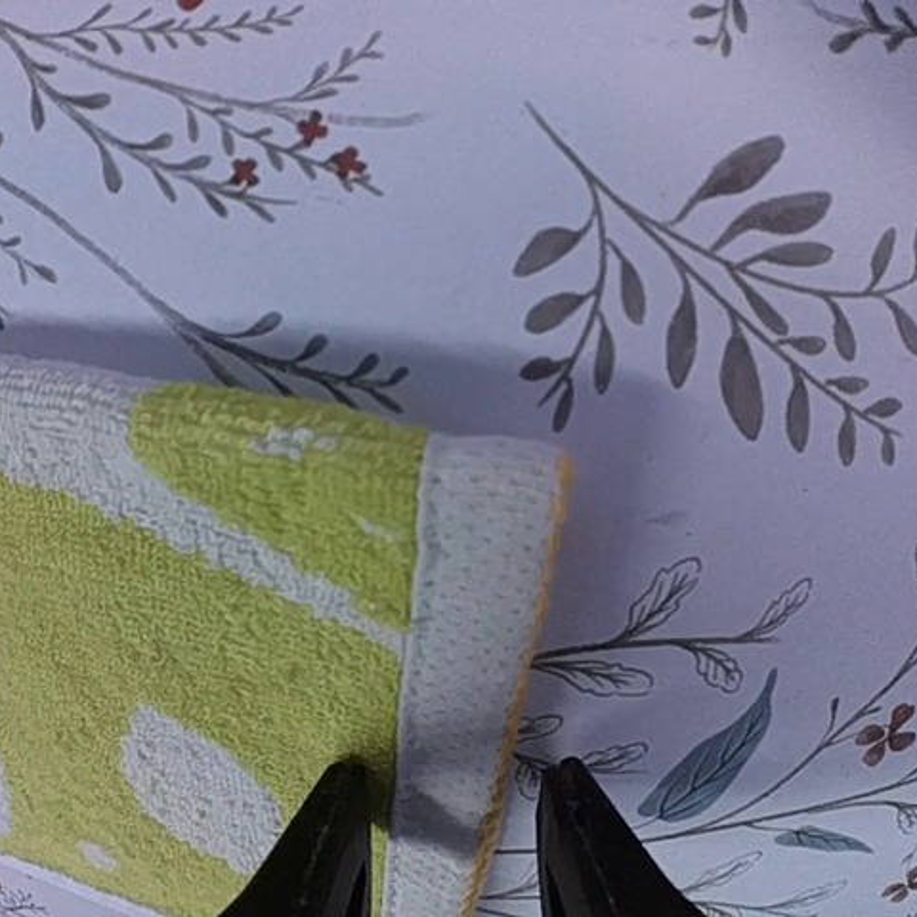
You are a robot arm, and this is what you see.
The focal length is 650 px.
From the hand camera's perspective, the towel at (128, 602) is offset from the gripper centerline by 3.1 cm up.
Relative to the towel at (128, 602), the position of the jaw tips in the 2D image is lower.
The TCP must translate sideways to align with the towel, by 4.8 cm to the left.
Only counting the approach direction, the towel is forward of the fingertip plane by 0.7 cm.
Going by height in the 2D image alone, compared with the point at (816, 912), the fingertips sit higher.
